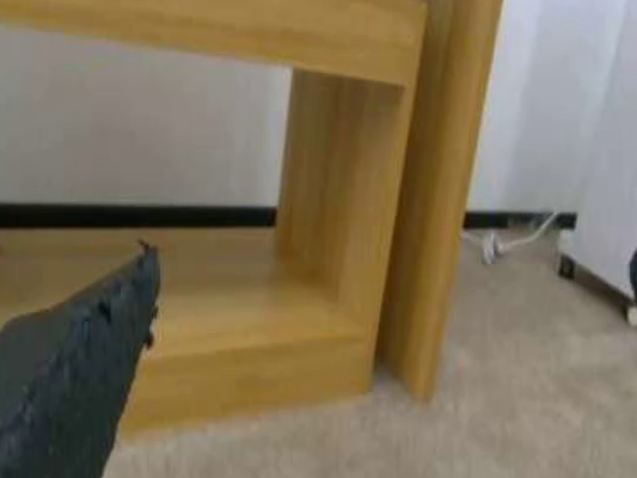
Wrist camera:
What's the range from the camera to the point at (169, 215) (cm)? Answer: ~134.3 centimeters
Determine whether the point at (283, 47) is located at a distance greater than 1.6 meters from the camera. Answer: no
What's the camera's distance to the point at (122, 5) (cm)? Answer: ~64.9 centimeters
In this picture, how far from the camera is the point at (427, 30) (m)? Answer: ~0.912 meters
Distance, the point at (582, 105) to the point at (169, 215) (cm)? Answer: ~135.7 centimeters
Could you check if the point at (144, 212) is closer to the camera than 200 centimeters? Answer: yes
